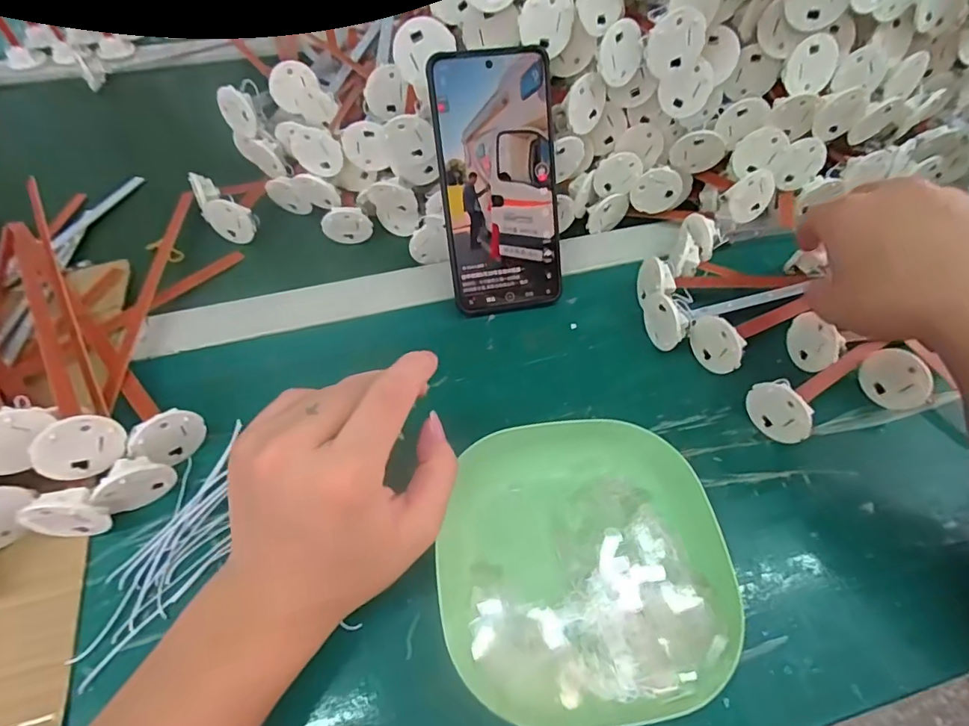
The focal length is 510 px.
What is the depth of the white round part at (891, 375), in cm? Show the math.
Edge pixels: (858, 379), (933, 379)
Physical size: about 4.8 cm
Size in pixels = 933 - 858 = 75 px
Depth = focal length * physical size / size in pixels = 510 * 4.8 / 75 = 32.6 cm
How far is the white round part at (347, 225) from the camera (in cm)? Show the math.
Edge pixels: (320, 225), (373, 225)
Physical size: about 4.3 cm
Size in pixels = 373 - 320 = 53 px
Depth = focal length * physical size / size in pixels = 510 * 4.3 / 53 = 41.4 cm
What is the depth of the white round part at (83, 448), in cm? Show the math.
Edge pixels: (30, 459), (127, 436)
Physical size: about 5.2 cm
Size in pixels = sqrt((127 - 30)^2 + (459 - 436)^2) = 100 px
Depth = focal length * physical size / size in pixels = 510 * 5.2 / 100 = 26.5 cm
